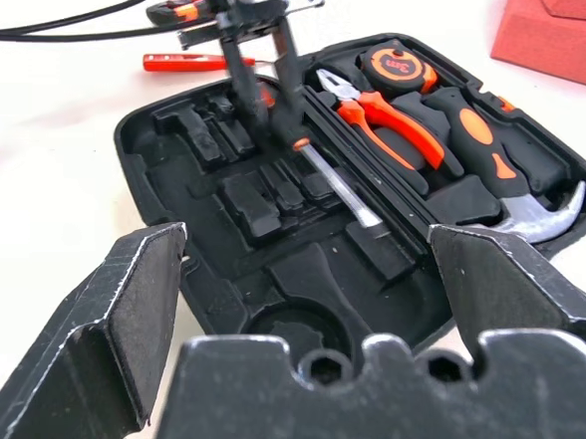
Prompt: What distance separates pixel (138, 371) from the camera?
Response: roughly 6.5 cm

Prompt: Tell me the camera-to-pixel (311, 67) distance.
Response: roughly 34.5 cm

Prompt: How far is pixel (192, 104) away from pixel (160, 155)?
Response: roughly 5.1 cm

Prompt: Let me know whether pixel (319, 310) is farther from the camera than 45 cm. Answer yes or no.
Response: no

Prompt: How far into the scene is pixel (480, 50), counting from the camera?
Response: roughly 43.7 cm

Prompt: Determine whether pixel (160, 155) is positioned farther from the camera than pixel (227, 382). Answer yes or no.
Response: yes

